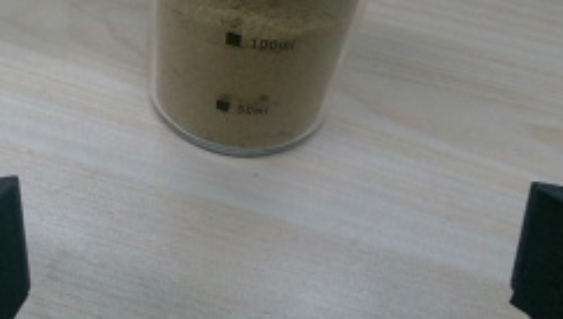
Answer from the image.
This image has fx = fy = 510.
> Looking at this photo, what's the depth of pixel (445, 182)?
163 mm
> i need the depth for pixel (80, 213)
129 mm
> Which lies at the greater depth: pixel (317, 268) or pixel (499, 40)?
pixel (499, 40)
